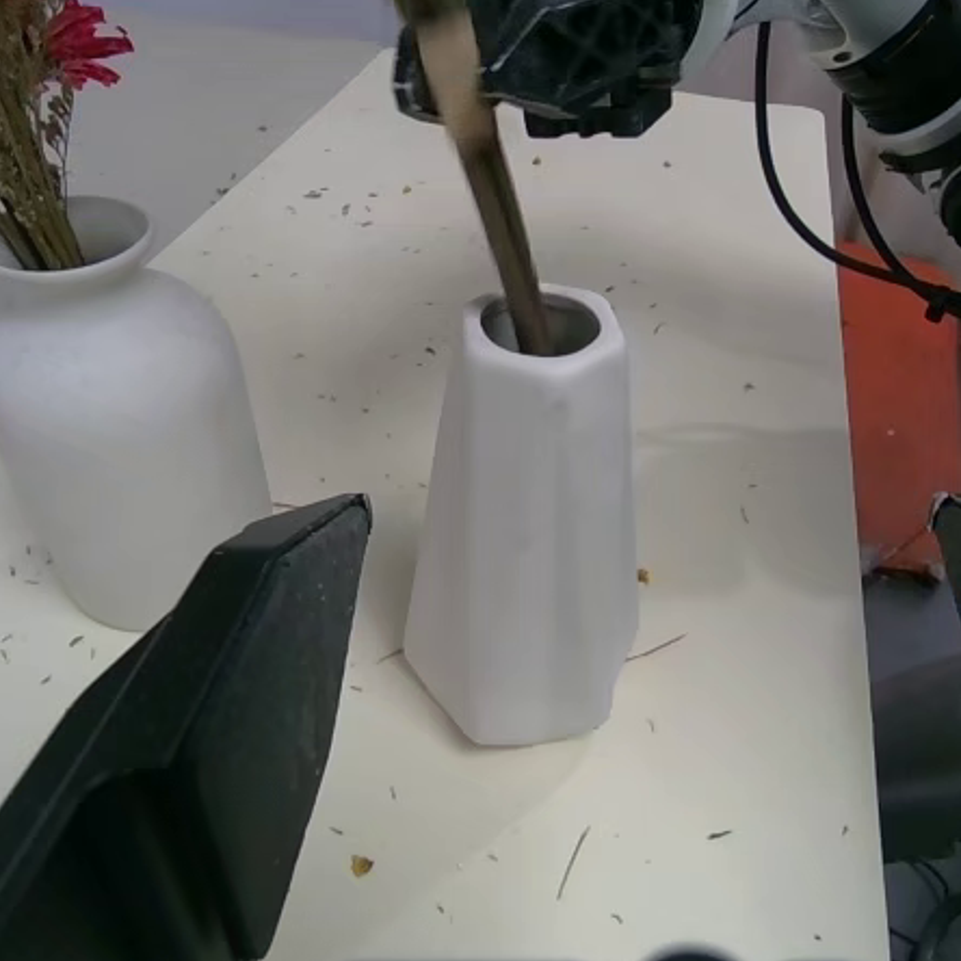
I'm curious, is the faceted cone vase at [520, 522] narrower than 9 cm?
Yes.
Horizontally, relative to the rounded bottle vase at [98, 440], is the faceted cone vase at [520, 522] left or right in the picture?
Right.
